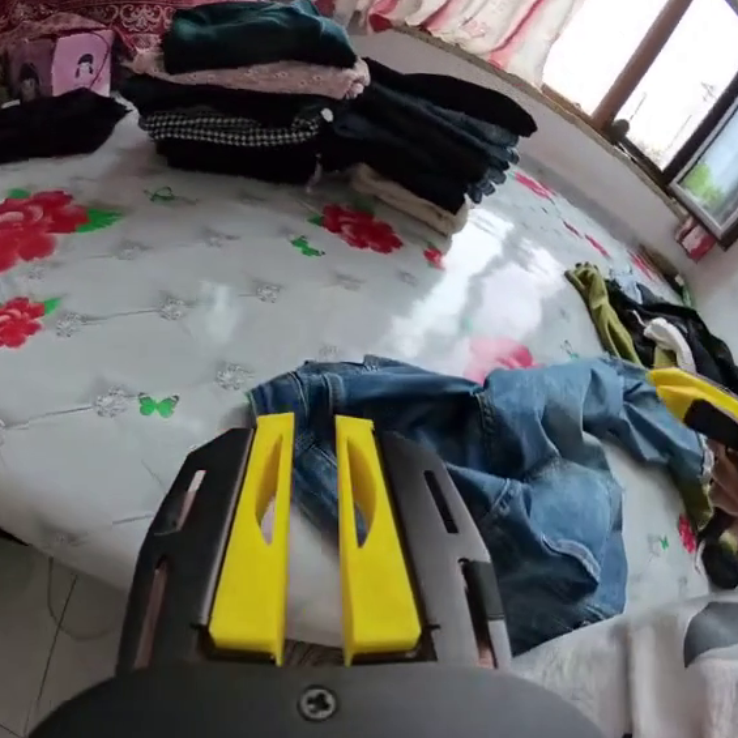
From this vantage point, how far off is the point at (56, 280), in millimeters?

304 mm

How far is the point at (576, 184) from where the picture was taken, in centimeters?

161.4 cm

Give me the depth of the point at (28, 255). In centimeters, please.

30.5 cm

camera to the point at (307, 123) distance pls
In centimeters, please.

48.3 cm

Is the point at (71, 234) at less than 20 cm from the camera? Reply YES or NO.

NO

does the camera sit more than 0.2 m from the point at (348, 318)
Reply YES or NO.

YES

